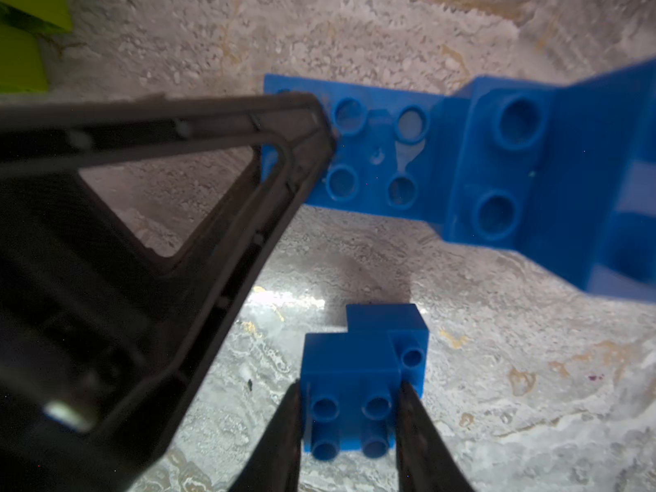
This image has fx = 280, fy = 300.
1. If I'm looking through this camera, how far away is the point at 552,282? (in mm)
Around 119 millimeters.
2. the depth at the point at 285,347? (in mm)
Around 142 millimeters.
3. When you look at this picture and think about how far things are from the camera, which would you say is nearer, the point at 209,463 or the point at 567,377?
The point at 567,377.
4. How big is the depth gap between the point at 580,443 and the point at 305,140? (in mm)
Around 73 millimeters.
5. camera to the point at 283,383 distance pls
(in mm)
Around 148 millimeters.
